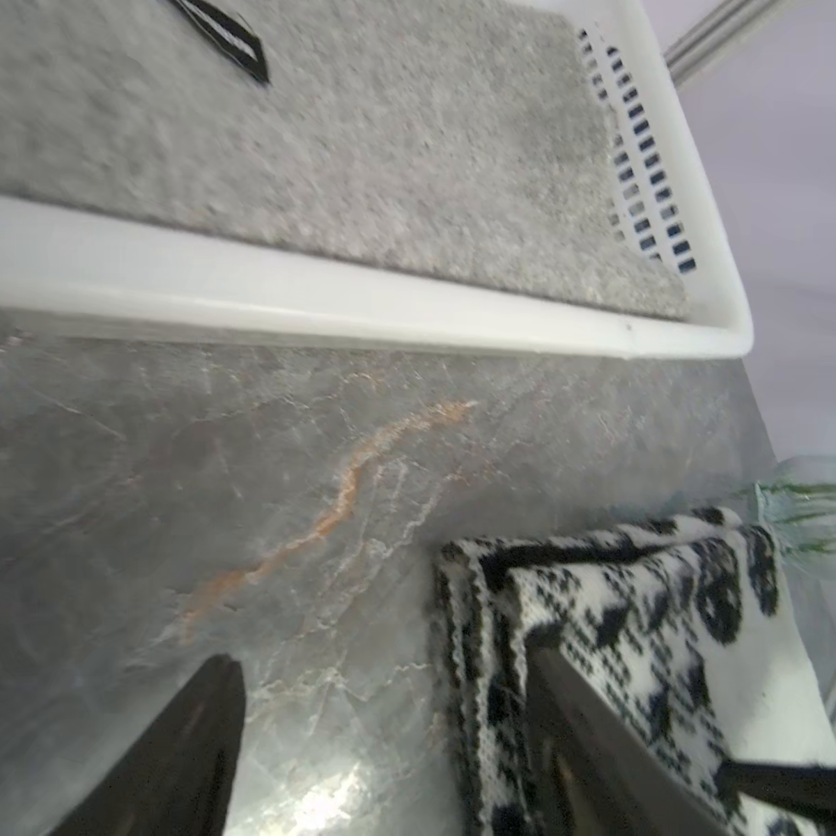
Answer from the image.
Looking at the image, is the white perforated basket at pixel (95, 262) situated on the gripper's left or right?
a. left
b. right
a.
